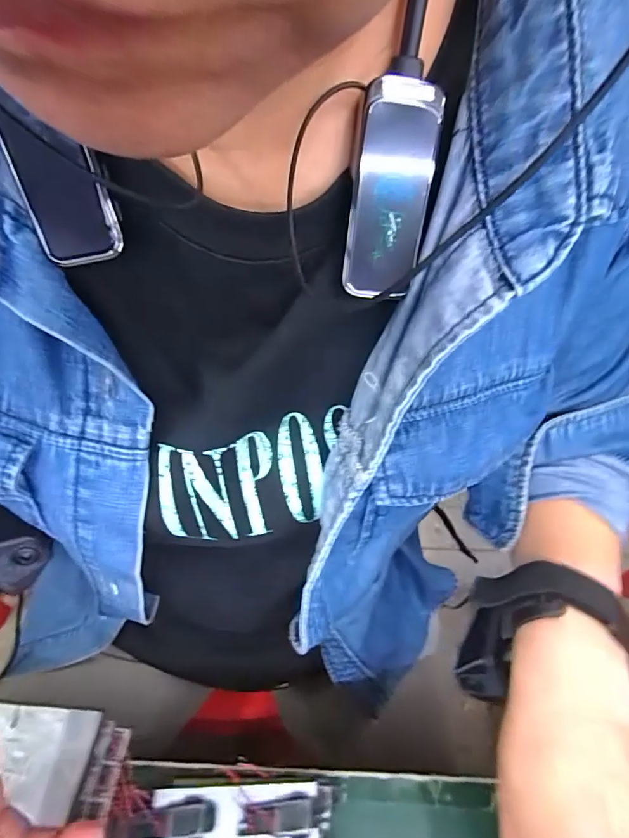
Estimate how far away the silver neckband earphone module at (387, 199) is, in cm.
14.9
